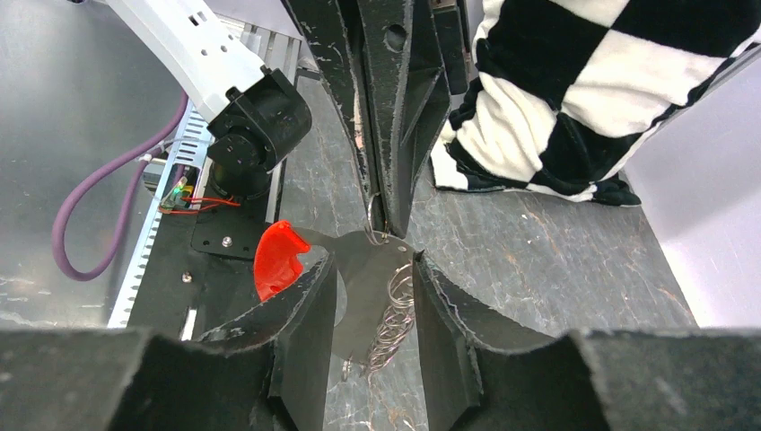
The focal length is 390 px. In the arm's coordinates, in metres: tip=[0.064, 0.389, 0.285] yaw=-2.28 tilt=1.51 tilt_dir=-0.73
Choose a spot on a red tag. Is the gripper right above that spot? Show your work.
Red tag: at (278, 267)
Going straight down, the gripper lands at: (355, 284)
Gap right in the picture ~ -0.030 m
Gap up in the picture ~ 0.021 m
Picture right, in the arm's axes = (cos(yaw), sin(yaw)) = (cos(-2.28), sin(-2.28)) = (-0.651, -0.759)
Picture up, in the arm's axes = (-sin(yaw), cos(yaw)) = (0.759, -0.651)
Move = gap right * picture right + gap up * picture up = -0.030 * (-0.651, -0.759) + 0.021 * (0.759, -0.651) = (0.035, 0.009) m
New position = tip + move = (0.064, 0.389) + (0.035, 0.009) = (0.099, 0.398) m
Distance to move = sqrt(0.035**2 + 0.009**2) = 0.036 m
Lined up (within 0.02 m)? 0.036 >= 0.02, so no
